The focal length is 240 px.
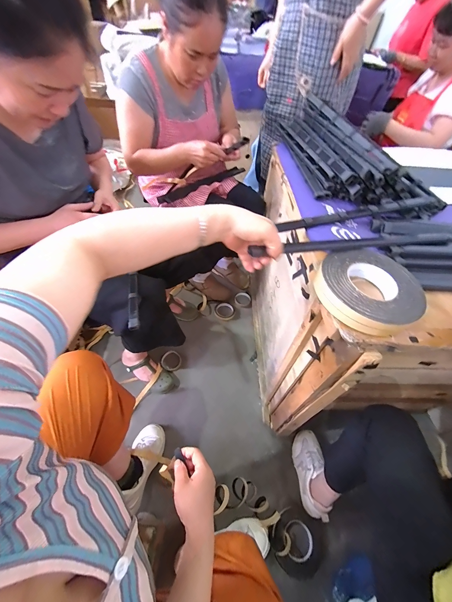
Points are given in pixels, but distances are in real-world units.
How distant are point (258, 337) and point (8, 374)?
3.079 ft

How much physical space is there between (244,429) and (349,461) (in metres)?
0.37

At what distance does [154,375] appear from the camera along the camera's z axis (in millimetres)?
889

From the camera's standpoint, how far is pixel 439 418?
33.39 inches

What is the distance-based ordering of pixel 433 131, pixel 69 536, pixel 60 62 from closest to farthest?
pixel 69 536
pixel 60 62
pixel 433 131

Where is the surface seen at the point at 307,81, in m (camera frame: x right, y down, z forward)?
(0.279, -0.750, 0.819)

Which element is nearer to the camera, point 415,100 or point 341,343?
point 341,343

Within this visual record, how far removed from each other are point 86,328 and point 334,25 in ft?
4.45

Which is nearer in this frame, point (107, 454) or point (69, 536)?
point (69, 536)

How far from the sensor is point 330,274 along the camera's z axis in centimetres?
38.0

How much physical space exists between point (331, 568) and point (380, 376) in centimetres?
53.4

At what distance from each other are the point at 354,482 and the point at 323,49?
1242 millimetres

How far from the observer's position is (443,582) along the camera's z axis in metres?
0.33

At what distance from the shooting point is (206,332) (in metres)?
1.07

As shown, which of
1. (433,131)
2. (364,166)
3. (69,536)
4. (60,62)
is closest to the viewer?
(69,536)

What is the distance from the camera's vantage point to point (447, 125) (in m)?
1.04

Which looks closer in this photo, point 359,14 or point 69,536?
point 69,536

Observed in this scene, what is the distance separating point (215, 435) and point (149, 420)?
235mm

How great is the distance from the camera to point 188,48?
65.0 centimetres

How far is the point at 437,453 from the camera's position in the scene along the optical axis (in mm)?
804

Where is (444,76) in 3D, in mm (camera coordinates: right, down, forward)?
(963, -987, 1056)

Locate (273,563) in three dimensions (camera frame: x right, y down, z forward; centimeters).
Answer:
(13.0, 71.7, 65.5)

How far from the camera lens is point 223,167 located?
1.11 meters
